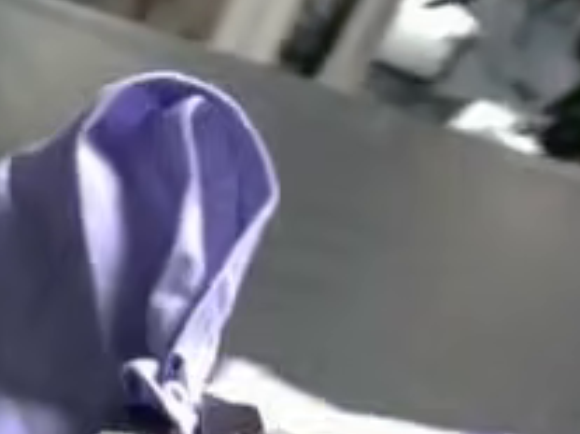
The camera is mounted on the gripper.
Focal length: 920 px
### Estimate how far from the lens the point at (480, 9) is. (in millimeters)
4191

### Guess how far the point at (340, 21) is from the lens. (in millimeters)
2586

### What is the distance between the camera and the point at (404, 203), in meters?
0.603

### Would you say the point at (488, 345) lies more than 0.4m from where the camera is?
Yes.

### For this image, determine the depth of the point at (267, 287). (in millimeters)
464

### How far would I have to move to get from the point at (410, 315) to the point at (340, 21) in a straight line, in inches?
85.1

